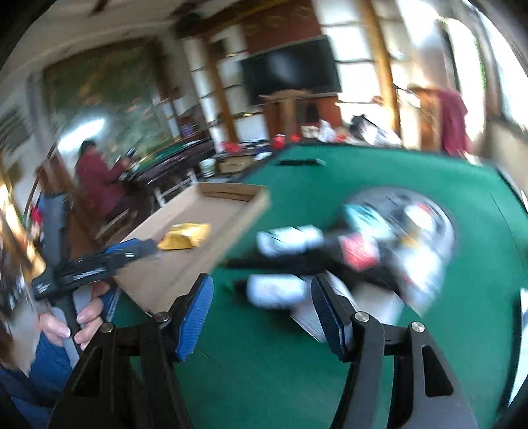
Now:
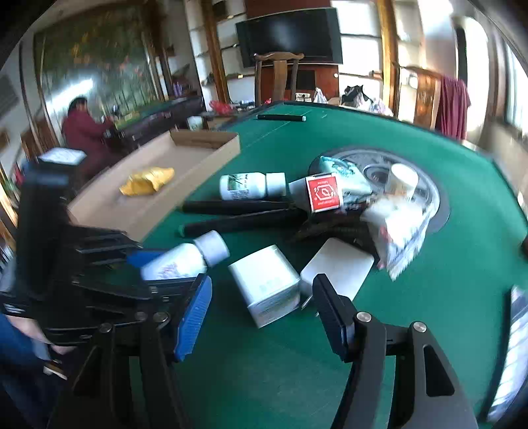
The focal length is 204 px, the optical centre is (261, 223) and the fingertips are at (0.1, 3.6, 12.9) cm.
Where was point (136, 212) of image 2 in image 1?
[180, 268]
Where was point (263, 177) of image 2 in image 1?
[300, 233]
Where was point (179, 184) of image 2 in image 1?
[217, 240]
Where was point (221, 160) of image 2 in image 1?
[254, 215]
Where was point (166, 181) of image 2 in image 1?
[204, 236]
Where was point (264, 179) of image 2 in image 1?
[301, 236]
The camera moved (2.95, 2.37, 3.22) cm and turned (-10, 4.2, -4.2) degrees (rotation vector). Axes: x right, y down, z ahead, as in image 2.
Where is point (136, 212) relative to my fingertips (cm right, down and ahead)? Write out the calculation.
Same point in image 1: (180, 268)
Lens distortion: too large to triangulate
Depth ≈ 26.3 cm
Right of the camera ≈ -18.7 cm
Down from the camera ≈ -1.7 cm
From the fingertips = (right, down, depth) − fingertips = (-18.7, -1.7, 26.3) − (0.1, 3.6, 12.9) = (-18.8, -5.3, 13.4) cm
Between the fingers? no
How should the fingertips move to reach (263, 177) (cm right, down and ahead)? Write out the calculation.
Same point in image 1: (300, 233)
Lens distortion: small
Corrected for the turn = (300, 233) rotated by (10, -4.2, 4.2) degrees = (285, 200)
Parallax in y = 200 − 177 = 23 px
Pixels from centre = 200 − 223 = -23 px
Depth = (focal length × move down − pixels from centre × move ahead) ÷ parallax = (204 × 2.37 − (-23) × 3.22) ÷ 23 = (483.48 − (-74.06)) ÷ 23 = 557.54 ÷ 23 = 24.2 cm
Right of the camera ≈ 0.3 cm
Down from the camera ≈ -5.6 cm
From the fingertips = (right, down, depth) − fingertips = (0.3, -5.6, 24.2) − (0.1, 3.6, 12.9) = (0.2, -9.2, 11.3) cm
Between the fingers? no
